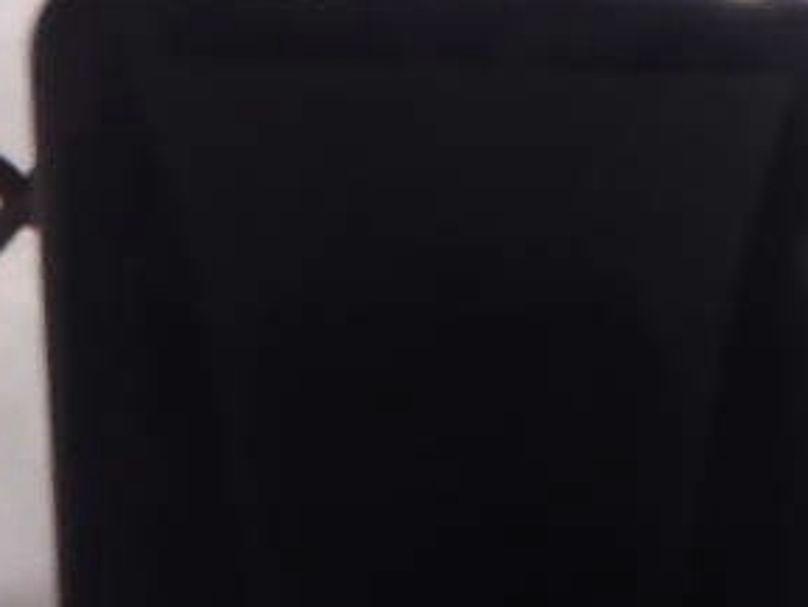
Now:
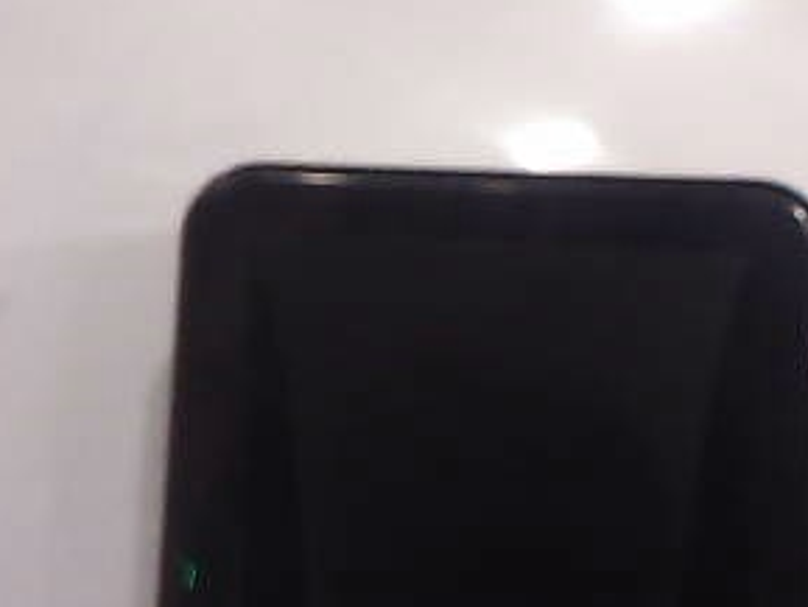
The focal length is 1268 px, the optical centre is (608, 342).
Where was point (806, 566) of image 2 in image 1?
moved
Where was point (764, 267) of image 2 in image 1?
moved
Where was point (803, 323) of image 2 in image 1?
moved
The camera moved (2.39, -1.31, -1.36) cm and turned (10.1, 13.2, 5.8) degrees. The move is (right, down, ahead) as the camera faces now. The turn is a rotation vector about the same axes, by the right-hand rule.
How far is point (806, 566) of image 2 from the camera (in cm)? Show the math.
In image 1: it moved, so can't triangulate
Estimated depth ≈ 10.2 cm
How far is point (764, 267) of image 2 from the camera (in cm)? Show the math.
In image 1: it moved, so can't triangulate
Estimated depth ≈ 10.2 cm
